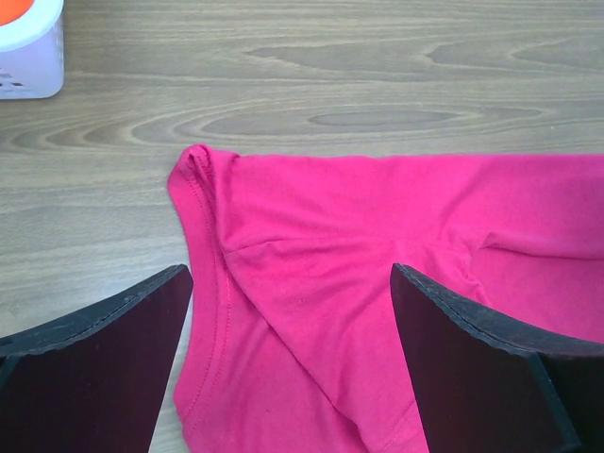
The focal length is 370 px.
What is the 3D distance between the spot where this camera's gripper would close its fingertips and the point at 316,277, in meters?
0.15

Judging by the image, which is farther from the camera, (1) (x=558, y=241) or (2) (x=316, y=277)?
(1) (x=558, y=241)

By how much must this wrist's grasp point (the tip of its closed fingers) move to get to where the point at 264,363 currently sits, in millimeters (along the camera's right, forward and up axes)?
(-24, 125, -82)

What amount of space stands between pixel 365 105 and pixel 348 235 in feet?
0.44

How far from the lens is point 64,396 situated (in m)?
0.07

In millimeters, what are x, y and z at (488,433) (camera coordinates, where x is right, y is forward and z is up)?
(38, 75, -41)

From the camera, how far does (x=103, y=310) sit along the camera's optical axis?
0.10 m

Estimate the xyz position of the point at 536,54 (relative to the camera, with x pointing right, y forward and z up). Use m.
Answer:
(0.265, 0.417, 0.203)

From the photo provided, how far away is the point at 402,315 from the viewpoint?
137 mm

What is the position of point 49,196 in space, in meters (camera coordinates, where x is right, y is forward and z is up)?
(-0.193, 0.277, 0.027)

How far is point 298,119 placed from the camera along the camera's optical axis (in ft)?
1.10

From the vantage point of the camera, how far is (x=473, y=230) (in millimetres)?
334

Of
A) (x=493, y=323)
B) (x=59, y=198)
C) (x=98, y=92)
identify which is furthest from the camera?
(x=98, y=92)

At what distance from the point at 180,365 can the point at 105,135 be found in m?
0.19

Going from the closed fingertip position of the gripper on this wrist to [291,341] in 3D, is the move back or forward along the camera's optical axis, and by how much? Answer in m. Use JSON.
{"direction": "forward", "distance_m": 0.129}

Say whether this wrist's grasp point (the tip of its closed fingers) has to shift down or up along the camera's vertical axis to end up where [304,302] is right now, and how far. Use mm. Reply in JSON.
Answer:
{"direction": "down", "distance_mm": 39}

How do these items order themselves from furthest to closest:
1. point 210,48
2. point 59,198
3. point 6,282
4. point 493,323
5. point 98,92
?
point 210,48 > point 98,92 > point 59,198 > point 6,282 > point 493,323

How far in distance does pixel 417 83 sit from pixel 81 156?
316 millimetres

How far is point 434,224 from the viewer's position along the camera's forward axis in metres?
0.33

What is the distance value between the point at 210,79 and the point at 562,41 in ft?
1.35

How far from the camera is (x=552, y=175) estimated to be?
0.37 m

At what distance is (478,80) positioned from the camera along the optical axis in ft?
1.28

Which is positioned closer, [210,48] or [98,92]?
[98,92]

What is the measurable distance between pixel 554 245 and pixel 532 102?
0.16 metres

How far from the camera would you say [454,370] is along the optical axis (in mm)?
90

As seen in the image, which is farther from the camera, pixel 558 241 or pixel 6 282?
pixel 558 241

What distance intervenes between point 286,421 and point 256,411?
2.4cm
